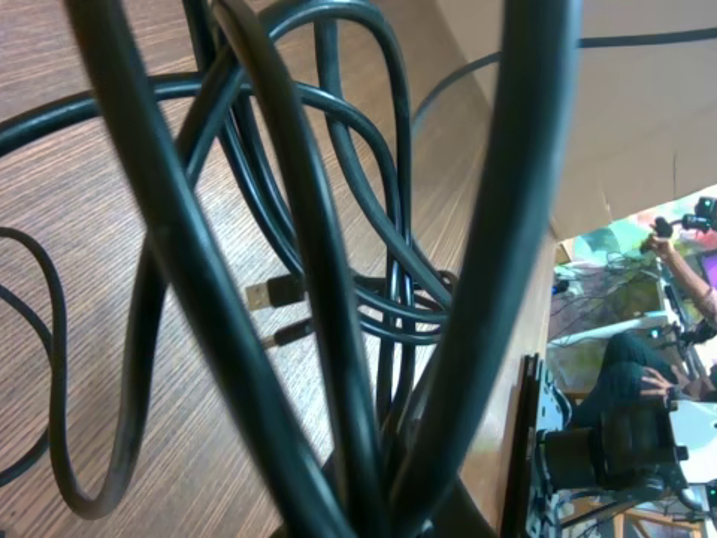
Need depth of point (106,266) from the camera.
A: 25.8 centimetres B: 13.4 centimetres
A

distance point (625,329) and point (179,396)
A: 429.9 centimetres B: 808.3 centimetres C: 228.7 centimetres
C

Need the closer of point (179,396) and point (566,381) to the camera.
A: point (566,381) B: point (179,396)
B

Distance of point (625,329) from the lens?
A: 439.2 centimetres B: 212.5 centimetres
B

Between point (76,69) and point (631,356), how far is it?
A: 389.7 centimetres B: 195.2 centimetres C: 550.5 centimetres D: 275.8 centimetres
B

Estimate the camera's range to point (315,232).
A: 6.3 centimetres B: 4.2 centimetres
A

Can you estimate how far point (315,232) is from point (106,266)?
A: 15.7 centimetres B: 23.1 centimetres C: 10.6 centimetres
B

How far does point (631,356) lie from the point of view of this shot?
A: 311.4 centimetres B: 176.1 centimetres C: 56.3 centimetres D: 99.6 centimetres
B

